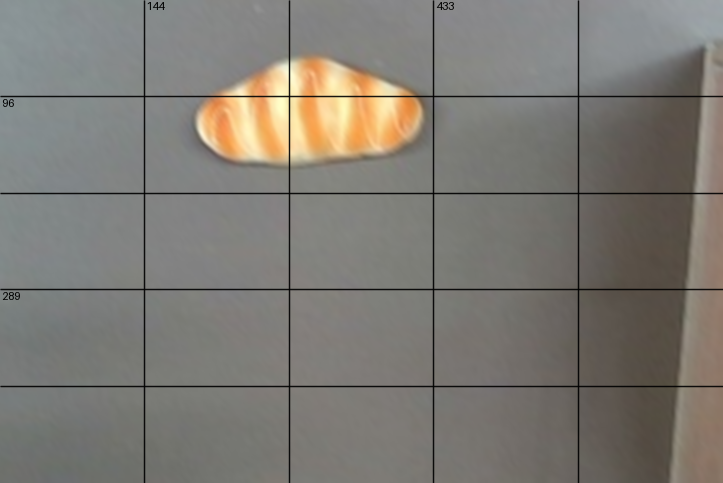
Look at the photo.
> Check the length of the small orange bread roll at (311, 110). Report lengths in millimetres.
137 mm.
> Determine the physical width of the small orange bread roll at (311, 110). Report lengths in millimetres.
64 mm.
